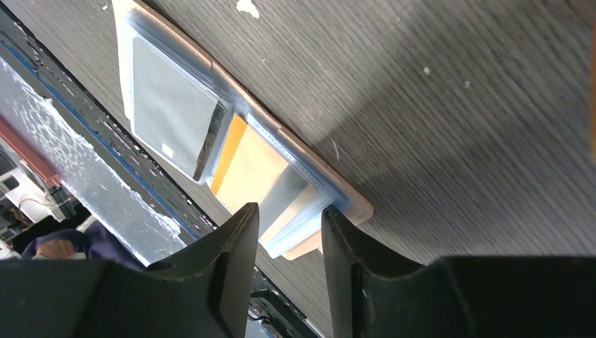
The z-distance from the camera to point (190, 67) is 5.4 in.
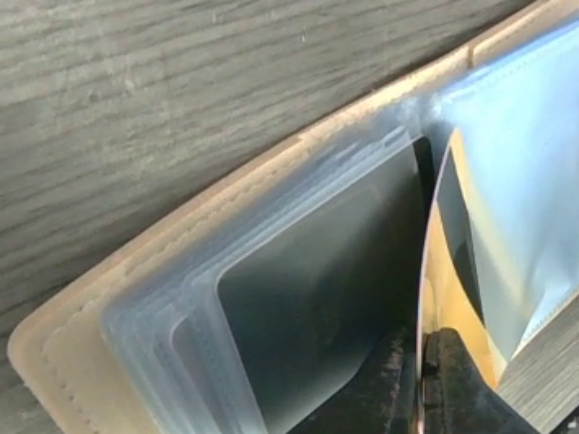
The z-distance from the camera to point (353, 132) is 5.3 in.
